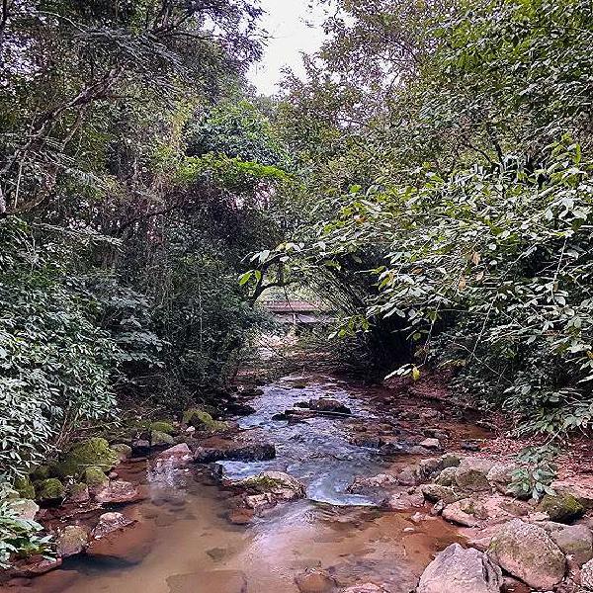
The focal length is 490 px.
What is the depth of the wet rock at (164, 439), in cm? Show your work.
Edge pixels: (150, 438), (174, 440)
Actual size ~ 30.0 cm
Apparent size = sqrt((174 - 150)**2 + (440 - 438)**2) = 24 px
Depth = focal length * actual size / apparent size = 490 * 30.0 / 24 = 612.5 cm
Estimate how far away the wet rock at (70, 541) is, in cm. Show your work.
Edge pixels: (70, 525), (70, 556)
Actual size ~ 23.1 cm
Apparent size = 556 - 525 = 31 px
Depth = focal length * actual size / apparent size = 490 * 23.1 / 31 = 365.1 cm
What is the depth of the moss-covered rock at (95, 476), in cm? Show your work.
Edge pixels: (84, 478), (108, 478)
Actual size ~ 22.7 cm
Apparent size = 108 - 84 = 24 px
Depth = focal length * actual size / apparent size = 490 * 22.7 / 24 = 463.5 cm
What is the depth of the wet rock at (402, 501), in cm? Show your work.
Edge pixels: (385, 501), (424, 501)
Actual size ~ 35.4 cm
Apparent size = 424 - 385 = 39 px
Depth = focal length * actual size / apparent size = 490 * 35.4 / 39 = 444.8 cm
